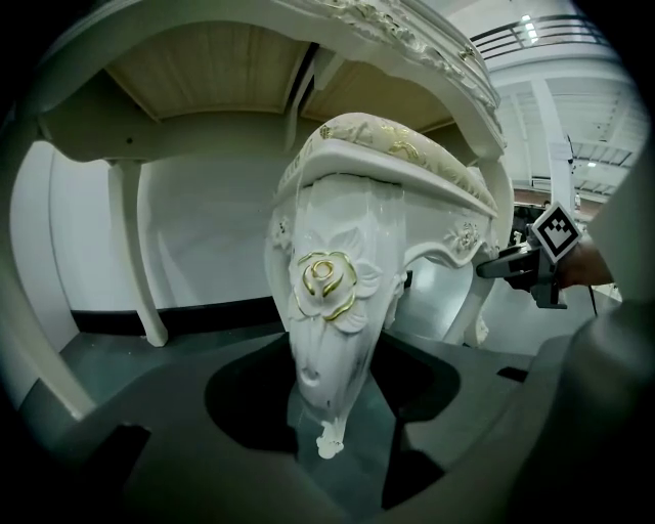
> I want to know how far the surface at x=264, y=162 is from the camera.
around 35.3 centimeters
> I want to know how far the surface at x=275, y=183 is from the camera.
around 39.0 centimeters
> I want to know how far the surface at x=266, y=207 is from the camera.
around 40.0 centimeters
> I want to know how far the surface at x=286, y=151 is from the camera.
around 36.2 centimeters
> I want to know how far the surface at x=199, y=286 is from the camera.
around 36.6 centimeters
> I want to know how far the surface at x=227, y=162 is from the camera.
around 31.1 centimeters
